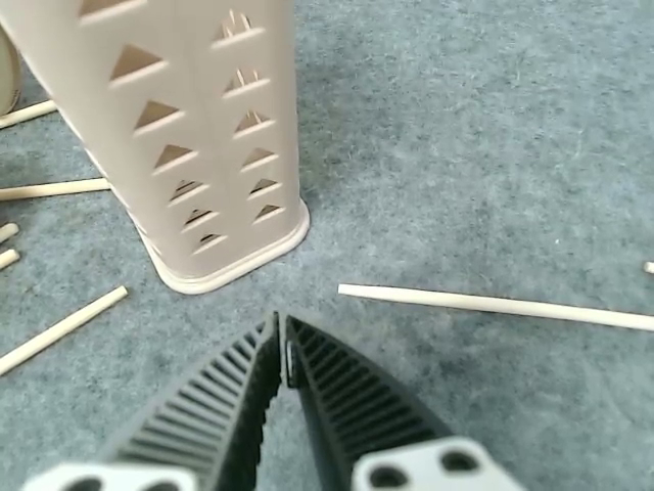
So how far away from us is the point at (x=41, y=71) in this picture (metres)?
0.095m
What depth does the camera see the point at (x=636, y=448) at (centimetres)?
16.3cm
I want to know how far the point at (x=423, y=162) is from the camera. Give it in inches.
8.3in
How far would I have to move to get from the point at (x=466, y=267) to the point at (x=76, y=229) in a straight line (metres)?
0.164m
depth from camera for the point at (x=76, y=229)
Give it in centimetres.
19.8cm
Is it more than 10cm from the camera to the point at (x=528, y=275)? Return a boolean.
true
